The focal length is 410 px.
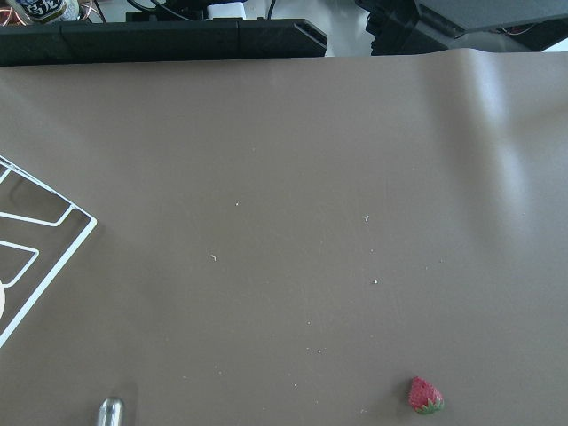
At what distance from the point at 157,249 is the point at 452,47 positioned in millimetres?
443

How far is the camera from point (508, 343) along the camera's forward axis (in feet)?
1.492

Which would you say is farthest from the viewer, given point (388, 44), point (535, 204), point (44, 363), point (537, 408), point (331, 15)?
point (331, 15)

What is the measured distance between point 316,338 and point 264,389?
7.3 centimetres

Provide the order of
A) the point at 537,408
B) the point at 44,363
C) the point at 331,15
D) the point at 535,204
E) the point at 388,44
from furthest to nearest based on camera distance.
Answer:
the point at 331,15, the point at 388,44, the point at 535,204, the point at 537,408, the point at 44,363

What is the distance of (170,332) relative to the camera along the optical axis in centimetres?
42.2

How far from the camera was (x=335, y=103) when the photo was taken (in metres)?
0.491

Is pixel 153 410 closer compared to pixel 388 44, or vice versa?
pixel 153 410

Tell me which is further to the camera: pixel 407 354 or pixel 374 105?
pixel 374 105

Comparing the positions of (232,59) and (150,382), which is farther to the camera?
(232,59)

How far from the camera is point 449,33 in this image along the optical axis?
0.513 m

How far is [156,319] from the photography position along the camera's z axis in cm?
42.3

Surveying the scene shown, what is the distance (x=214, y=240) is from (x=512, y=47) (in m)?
0.573

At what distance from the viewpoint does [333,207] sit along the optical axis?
465mm

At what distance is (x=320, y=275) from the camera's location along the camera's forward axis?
449 mm

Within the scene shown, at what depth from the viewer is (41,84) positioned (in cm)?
46.0

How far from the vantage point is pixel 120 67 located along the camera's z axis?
1.556 feet

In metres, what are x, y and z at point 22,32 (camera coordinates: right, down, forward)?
(-0.270, -0.189, 0.422)

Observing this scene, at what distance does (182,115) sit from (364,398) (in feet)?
1.196

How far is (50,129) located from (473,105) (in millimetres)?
495

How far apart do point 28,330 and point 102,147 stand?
0.661ft

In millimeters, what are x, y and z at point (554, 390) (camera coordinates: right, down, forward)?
(296, 193, 449)

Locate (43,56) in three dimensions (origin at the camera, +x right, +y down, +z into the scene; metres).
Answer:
(-0.269, -0.177, 0.458)
